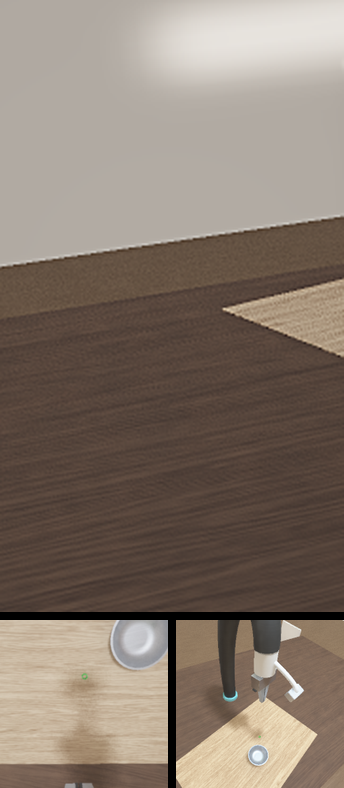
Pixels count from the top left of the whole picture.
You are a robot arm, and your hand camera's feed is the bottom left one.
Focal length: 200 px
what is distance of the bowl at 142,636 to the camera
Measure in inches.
Roughly 13.1 in.

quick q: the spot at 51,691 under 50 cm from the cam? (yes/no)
Yes.

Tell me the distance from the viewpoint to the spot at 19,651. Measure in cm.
I'd estimate 32.3 cm.

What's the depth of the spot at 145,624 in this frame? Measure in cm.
I'd estimate 32.9 cm.

